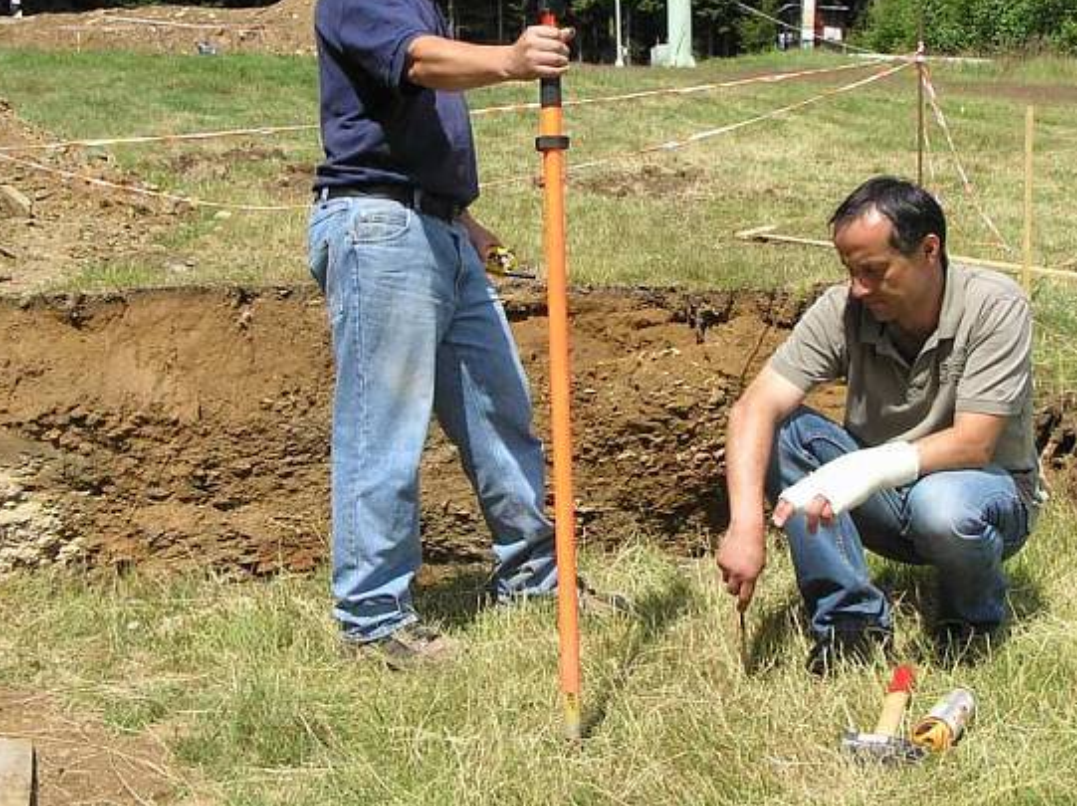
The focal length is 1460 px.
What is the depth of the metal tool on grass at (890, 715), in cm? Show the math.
Opposite edges: (898, 665), (897, 761)
Real size: about 20.6 cm
Size in pixels = sqrt((898 - 897)^2 + (761 - 665)^2) = 96 px
Distance = focal length * real size / size in pixels = 1460 * 20.6 / 96 = 313.3 cm
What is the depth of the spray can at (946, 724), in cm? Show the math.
Opposite edges: (971, 691), (916, 750)
Real size: about 17.4 cm
Size in pixels = sqrt((971 - 916)^2 + (750 - 691)^2) = 81 px
Distance = focal length * real size / size in pixels = 1460 * 17.4 / 81 = 313.6 cm
